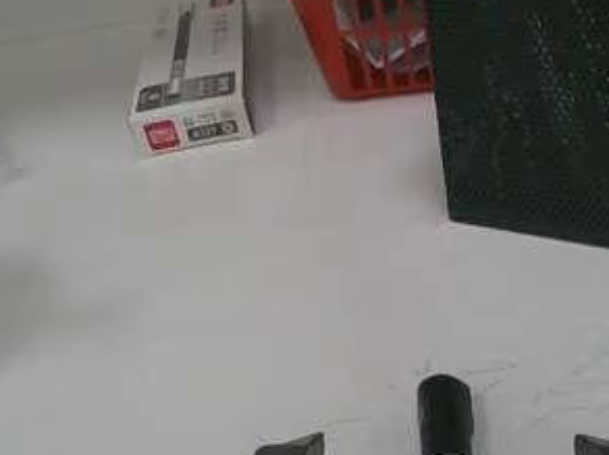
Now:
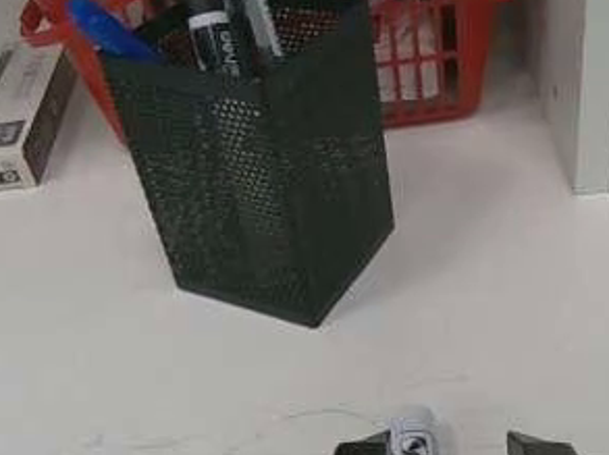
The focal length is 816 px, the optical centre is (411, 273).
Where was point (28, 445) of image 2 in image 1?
[351, 376]
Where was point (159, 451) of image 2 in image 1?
[498, 374]
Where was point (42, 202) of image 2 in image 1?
[268, 150]
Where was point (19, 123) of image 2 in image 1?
[230, 74]
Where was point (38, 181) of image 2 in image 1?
[254, 132]
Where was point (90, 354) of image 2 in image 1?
[381, 287]
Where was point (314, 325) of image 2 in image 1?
out of view
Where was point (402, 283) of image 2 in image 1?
out of view
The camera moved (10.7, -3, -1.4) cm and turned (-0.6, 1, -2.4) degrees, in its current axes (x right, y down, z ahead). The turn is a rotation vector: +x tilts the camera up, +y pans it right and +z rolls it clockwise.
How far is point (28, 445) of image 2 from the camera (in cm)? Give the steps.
In image 1: (351, 376)
Lens distortion: small
Corrected for the turn = (351, 376) rotated by (0.6, -1, 2.4) degrees = (333, 365)
Parallax in x = 333 - 28 = 305 px
Pixels from centre = 333 - 411 = -78 px
Depth = (focal length * move right - pixels from centre * move ahead) / parallax = (816 * 10.7 - (-78) * (-1.4)) / 305 = (8731.2 - 109.2) / 305 = 8622 / 305 = 28.3 cm
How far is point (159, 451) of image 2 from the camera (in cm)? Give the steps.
In image 1: (498, 374)
Lens distortion: small
Corrected for the turn = (498, 374) rotated by (0.6, -1, 2.4) degrees = (479, 368)
Parallax in x = 479 - 159 = 320 px
Pixels from centre = 479 - 411 = 68 px
Depth = (focal length * move right - pixels from centre * move ahead) / parallax = (816 * 10.7 - 68 * (-1.4)) / 320 = (8731.2 - (-95.2)) / 320 = 8826.4 / 320 = 27.6 cm
